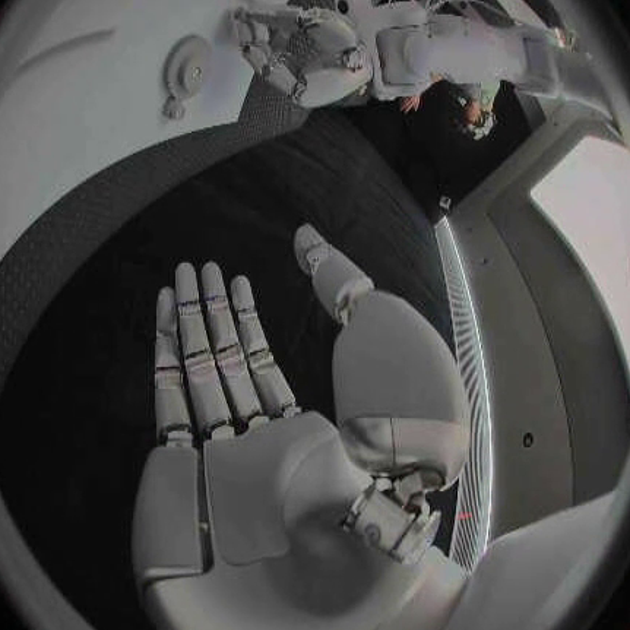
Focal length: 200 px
### For this image, determine the depth of the spot at x=227, y=114.
1) 52.9 cm 2) 15.6 cm 3) 35.2 cm 4) 23.4 cm
4)

### Which one is farther, camera-wise: the spot at x=141, y=196 or the spot at x=453, y=222?
1) the spot at x=453, y=222 2) the spot at x=141, y=196
1)

### Is the spot at x=206, y=141 nearer to the camera than the spot at x=146, y=174, or the other way round?
1) the spot at x=146, y=174 2) the spot at x=206, y=141
1)

### Tell me the distance from the viewpoint to the spot at x=176, y=161.
1) 34.3 cm 2) 21.2 cm
2)

### How far away does the spot at x=151, y=171 sit from the point where this was shot?
1) 8.4 cm 2) 17.7 cm 3) 4.0 cm
2)

